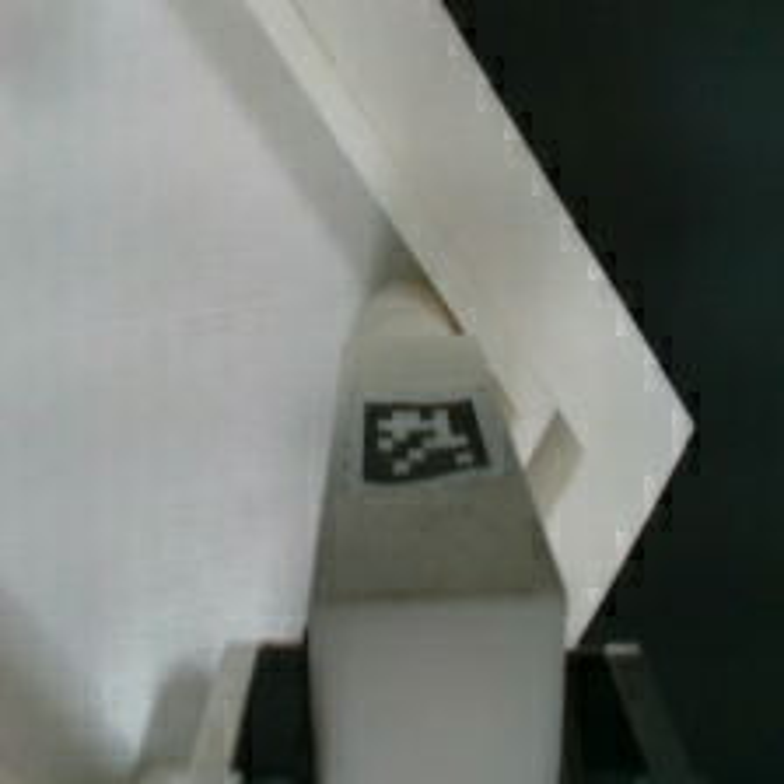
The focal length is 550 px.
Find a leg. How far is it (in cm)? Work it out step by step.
Location: (439, 561)
Opposite edges: (320, 532), (544, 532)
Size in pixels = 544 - 320 = 224 px
Physical size ≈ 2.7 cm
Distance from the camera = focal length * physical size / size in pixels = 550 * 2.7 / 224 = 6.6 cm
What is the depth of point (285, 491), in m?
0.16
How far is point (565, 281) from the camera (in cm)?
12.6
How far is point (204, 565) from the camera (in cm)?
16.2
